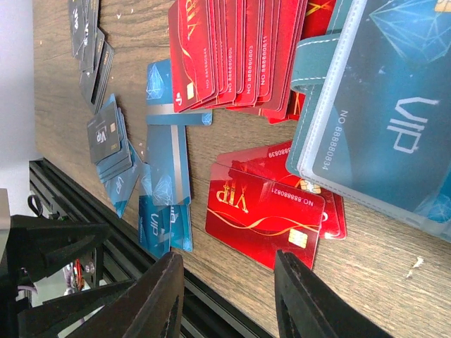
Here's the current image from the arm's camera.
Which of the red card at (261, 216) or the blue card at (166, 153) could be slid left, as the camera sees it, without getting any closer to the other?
the blue card
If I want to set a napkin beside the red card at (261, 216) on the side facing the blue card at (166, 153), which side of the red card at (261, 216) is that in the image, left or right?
left
